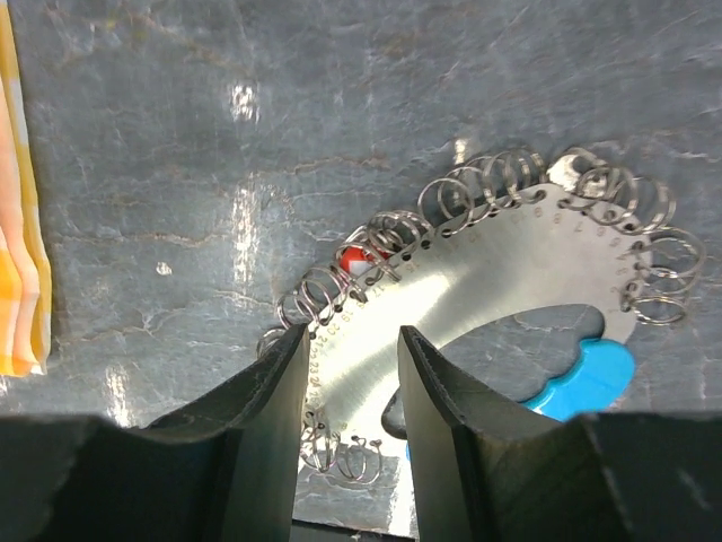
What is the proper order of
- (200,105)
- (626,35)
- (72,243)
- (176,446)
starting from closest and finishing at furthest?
(176,446), (626,35), (200,105), (72,243)

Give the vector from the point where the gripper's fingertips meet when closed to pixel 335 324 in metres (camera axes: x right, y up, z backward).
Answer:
(-0.009, -0.003, -0.055)

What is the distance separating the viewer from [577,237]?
0.589ft

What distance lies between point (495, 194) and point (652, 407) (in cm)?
12.9

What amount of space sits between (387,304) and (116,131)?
0.137 metres

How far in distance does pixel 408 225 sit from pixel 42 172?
0.164 metres

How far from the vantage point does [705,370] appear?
196 mm

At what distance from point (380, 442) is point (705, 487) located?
0.211 m

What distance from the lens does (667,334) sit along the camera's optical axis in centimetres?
19.2

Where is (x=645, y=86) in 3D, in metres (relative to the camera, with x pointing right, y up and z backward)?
(0.104, 0.067, -0.158)

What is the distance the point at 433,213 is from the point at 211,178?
95mm

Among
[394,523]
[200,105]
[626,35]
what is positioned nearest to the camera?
[626,35]

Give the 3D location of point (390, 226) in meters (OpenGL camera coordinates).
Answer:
(0.013, 0.019, -0.187)

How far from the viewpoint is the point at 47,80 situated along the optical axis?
17.9 centimetres

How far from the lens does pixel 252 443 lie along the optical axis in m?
0.069

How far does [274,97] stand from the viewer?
173 mm

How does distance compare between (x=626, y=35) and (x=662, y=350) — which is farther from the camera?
(x=662, y=350)

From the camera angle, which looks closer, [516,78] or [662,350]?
[516,78]

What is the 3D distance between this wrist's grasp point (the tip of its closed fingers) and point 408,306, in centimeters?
5.5

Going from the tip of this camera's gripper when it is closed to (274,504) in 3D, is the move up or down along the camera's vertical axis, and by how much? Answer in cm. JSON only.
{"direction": "down", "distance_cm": 2.5}

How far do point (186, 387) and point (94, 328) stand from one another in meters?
0.055

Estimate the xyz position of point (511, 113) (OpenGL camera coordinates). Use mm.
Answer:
(58, 60, -166)

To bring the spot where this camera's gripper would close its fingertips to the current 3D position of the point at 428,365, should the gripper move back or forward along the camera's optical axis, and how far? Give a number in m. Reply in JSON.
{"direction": "back", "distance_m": 0.045}

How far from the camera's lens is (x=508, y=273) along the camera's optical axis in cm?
18.9

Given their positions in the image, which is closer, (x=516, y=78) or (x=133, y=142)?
(x=516, y=78)

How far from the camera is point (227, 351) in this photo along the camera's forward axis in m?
0.219

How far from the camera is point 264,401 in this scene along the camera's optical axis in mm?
84
